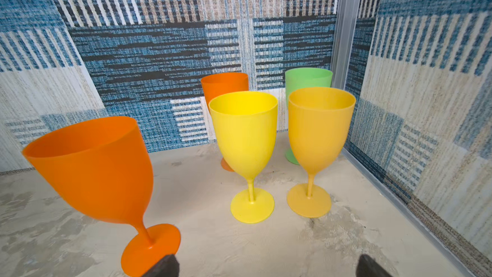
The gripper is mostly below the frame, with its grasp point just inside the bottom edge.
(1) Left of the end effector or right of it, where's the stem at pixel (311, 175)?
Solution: To center on the stem at pixel (311, 175), the arm must translate right.
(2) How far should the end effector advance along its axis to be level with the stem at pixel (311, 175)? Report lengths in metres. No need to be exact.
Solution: The fingertips would come level with the stem at pixel (311, 175) after a forward move of 0.19 m.
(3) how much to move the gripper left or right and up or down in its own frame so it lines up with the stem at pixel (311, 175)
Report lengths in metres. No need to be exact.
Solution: Aligning the claw with the stem at pixel (311, 175) in the end effector's frame takes 0.07 m to the right and 0.06 m down.
